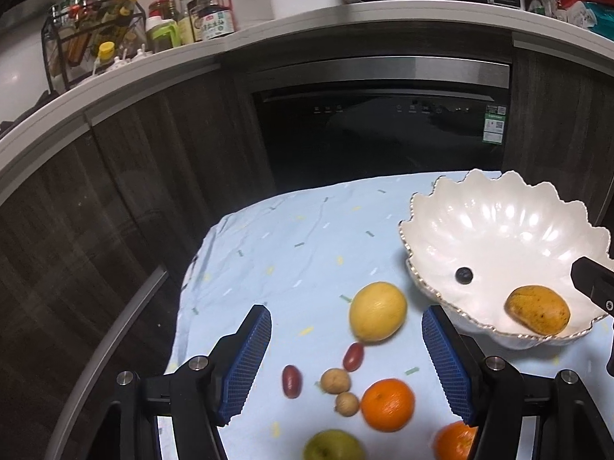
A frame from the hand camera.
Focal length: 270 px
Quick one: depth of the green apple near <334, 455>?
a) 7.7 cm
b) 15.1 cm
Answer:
b
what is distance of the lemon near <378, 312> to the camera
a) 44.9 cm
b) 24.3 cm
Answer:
b
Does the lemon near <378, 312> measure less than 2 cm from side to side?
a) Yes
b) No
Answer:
b
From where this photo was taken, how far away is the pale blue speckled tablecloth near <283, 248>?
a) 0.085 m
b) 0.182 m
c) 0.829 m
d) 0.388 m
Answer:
d
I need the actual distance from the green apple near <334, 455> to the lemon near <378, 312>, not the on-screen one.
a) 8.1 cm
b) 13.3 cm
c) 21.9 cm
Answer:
b
